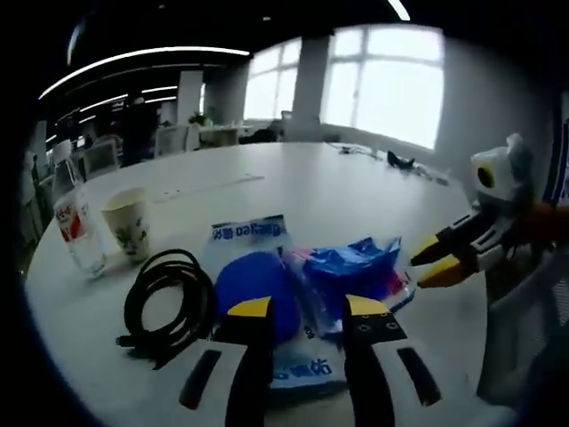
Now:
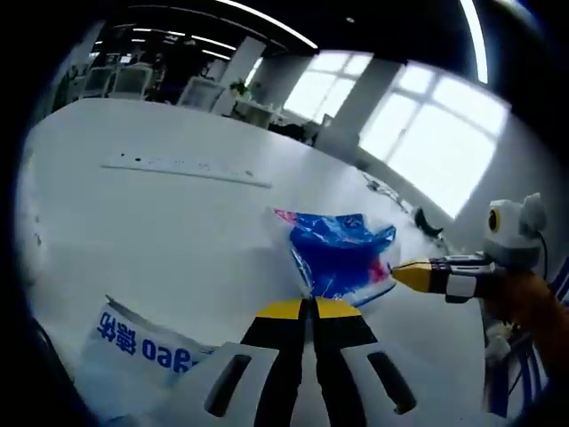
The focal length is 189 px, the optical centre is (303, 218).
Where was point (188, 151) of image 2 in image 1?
[204, 177]
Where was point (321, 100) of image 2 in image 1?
[274, 98]
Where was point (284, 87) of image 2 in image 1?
[237, 101]
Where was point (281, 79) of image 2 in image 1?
[230, 95]
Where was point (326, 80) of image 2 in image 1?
[271, 78]
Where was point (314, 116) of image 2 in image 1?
[274, 114]
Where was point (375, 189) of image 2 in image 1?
[347, 152]
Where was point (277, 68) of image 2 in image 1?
[222, 86]
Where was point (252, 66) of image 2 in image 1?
[199, 94]
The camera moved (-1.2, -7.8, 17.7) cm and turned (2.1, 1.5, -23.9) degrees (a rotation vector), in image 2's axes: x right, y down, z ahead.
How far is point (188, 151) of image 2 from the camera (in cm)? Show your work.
Same point in image 1: (204, 177)
Lens distortion: too large to triangulate
Depth by eye ≈ 27.7 cm
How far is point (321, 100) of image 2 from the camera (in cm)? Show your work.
Same point in image 1: (274, 98)
Lens distortion: too large to triangulate
Depth by eye ≈ 299.0 cm
